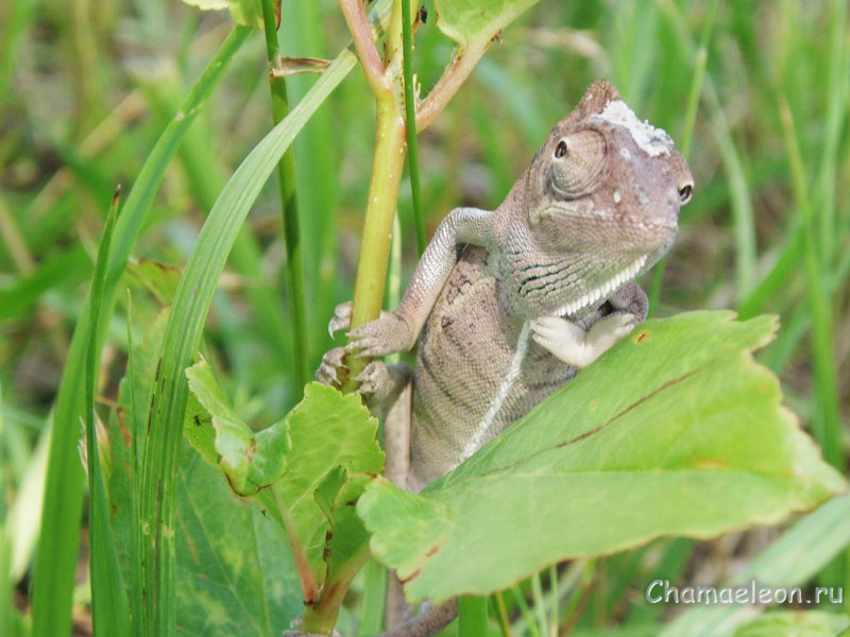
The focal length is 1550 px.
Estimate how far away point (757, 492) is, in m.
0.197
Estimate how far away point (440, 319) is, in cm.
28.6
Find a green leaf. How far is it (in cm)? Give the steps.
Pixel: (613, 465)
Edge pixels: (379, 554), (779, 401)
Apparent size = sqrt((779 - 379)^2 + (554 - 401)^2) = 428 px
Physical size ≈ 5.8 cm
Distance = focal length * physical size / apparent size = 1550 * 5.8 / 428 = 21.0 cm
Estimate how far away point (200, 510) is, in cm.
28.5
